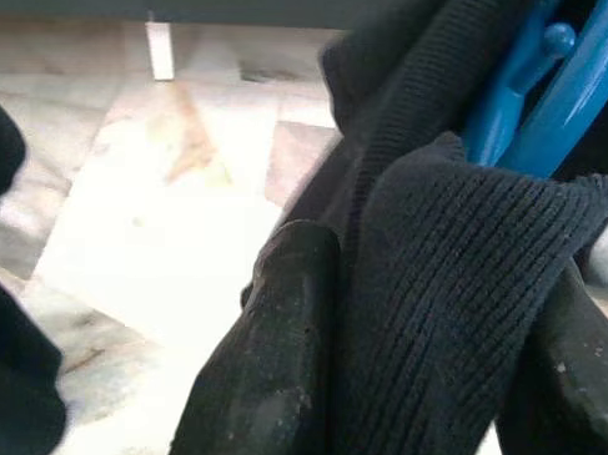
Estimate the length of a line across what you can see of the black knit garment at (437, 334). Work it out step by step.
Actual size ≈ 2.3 cm
Edges: (352, 290), (512, 374)
Size in the image = sqrt((512 - 352)^2 + (374 - 290)^2) = 181 px
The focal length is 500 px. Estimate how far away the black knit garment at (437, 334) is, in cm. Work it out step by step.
Depth = focal length * actual size / size in the image = 500 * 2.3 / 181 = 6.4 cm
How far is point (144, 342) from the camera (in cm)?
72.0
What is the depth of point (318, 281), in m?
0.072
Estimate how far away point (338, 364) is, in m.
0.065
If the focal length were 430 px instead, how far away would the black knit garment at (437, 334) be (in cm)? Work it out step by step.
Depth = focal length * actual size / size in the image = 430 * 2.3 / 181 = 5.5 cm
